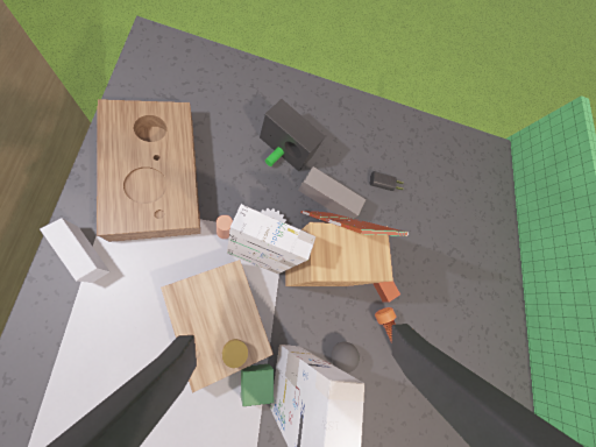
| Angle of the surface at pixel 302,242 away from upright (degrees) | 90 |
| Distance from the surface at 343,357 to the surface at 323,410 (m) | 0.188 |
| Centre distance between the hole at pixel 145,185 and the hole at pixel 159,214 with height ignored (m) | 0.047 |
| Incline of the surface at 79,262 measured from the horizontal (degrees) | 0 |
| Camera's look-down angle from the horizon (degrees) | 69 |
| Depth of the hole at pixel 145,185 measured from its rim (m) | 0.004 |
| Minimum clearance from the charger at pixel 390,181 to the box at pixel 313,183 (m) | 0.053 |
